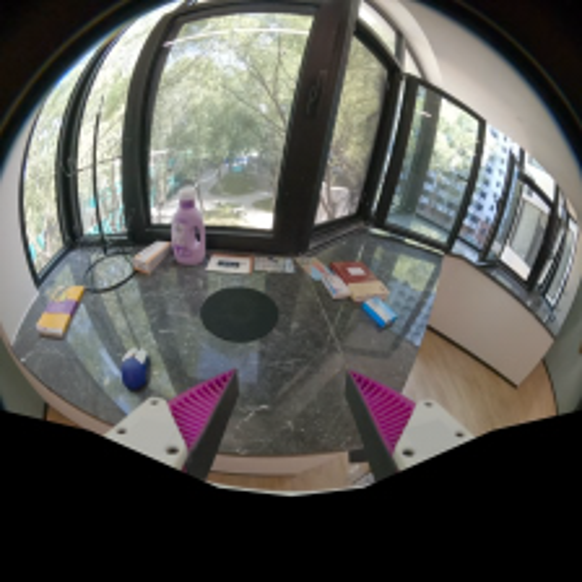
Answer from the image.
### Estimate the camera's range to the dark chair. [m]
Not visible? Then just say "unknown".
unknown

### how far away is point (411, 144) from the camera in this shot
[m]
0.999 metres

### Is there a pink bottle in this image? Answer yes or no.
Yes

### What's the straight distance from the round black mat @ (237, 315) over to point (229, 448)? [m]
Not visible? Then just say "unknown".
0.359 metres

